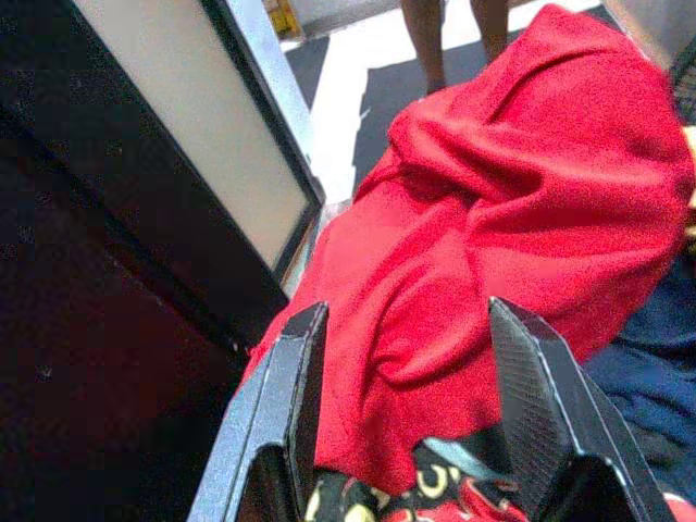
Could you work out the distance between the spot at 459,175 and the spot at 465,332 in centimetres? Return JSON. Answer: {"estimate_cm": 8.7}
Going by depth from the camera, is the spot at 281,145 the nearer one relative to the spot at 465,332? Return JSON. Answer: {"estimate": false}
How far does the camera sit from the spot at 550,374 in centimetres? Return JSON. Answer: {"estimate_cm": 7.4}
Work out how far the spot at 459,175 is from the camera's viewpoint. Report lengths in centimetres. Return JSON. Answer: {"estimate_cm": 23.8}
